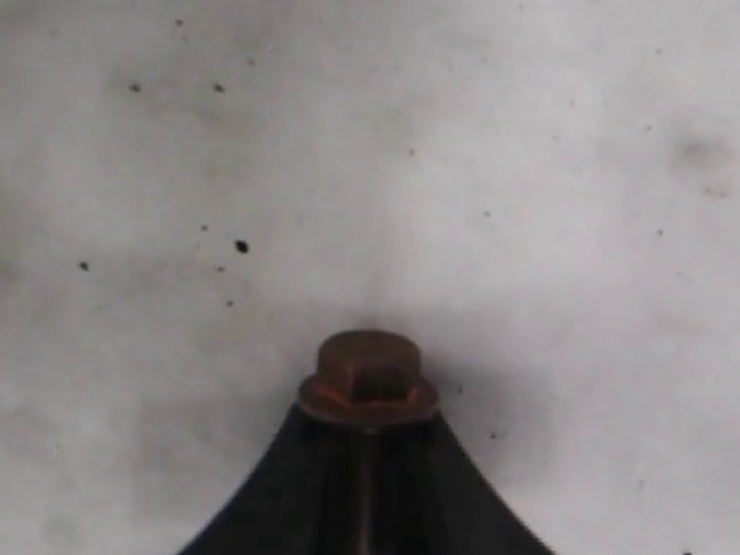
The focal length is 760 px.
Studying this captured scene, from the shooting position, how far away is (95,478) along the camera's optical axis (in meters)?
0.12

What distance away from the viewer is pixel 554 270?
11.8 cm

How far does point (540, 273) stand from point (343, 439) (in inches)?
1.57

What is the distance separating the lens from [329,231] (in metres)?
0.11

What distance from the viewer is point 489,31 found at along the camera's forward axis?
0.11 m

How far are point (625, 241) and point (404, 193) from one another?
35 mm

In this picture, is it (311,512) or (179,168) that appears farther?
(179,168)

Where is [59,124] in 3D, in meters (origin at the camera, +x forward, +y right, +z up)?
(0.108, -0.044, 0.022)

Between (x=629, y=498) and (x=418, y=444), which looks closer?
(x=418, y=444)

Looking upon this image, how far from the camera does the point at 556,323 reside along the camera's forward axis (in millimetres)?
120

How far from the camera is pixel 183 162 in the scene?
111 millimetres

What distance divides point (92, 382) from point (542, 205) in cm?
7.3

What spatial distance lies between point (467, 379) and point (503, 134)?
0.125 ft

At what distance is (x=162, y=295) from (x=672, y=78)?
0.08 m

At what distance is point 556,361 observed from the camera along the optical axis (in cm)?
12.1

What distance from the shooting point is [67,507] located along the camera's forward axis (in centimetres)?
12.0

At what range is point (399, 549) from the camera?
10.6 centimetres

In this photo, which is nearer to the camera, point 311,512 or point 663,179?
point 311,512

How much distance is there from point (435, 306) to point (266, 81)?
4.2 cm

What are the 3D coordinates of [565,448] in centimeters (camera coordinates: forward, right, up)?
(12.4, 3.1, -2.7)

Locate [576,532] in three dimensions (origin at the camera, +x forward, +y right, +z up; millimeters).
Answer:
(127, 33, -41)
